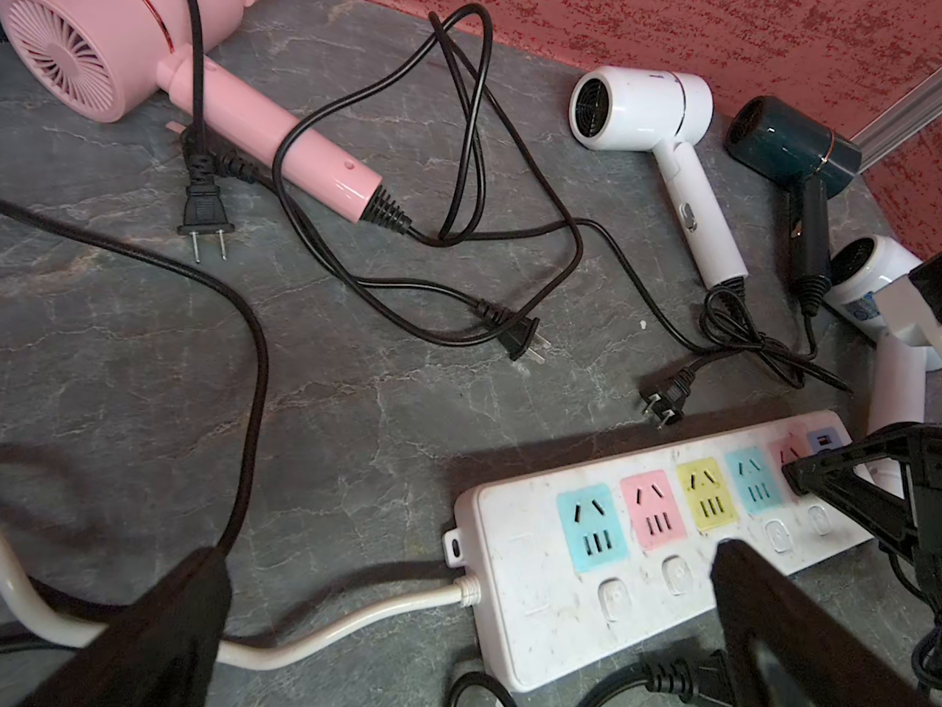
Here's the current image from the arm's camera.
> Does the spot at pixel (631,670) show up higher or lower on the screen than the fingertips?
lower
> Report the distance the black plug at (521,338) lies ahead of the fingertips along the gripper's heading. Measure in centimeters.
20.0
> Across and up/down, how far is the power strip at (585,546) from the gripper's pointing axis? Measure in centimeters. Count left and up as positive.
(-5.7, -12.8)
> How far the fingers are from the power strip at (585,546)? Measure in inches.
6.8
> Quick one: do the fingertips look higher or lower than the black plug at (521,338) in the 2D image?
lower
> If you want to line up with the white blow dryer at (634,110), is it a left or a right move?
right
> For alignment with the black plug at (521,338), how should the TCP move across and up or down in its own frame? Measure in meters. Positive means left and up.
(-0.032, -0.077)
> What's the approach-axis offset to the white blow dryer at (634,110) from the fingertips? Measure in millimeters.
371
